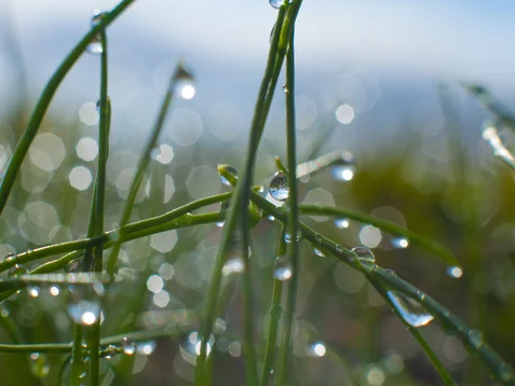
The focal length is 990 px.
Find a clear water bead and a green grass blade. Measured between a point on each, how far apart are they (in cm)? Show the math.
Clear water bead: pixel (409, 309), depth: about 9.7 cm
Green grass blade: pixel (145, 162), depth: about 10.9 cm
Difference in the image plane: about 3.0 cm
Depth difference = 10.9 - 9.7 = 1.2 cm
Total distance = sqrt(difference in the image plane^2 + depth difference^2) = sqrt(3.0^2 + 1.2^2) = 3.2 cm
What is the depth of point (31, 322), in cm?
13.9
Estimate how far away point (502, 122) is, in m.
0.119
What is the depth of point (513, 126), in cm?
11.7
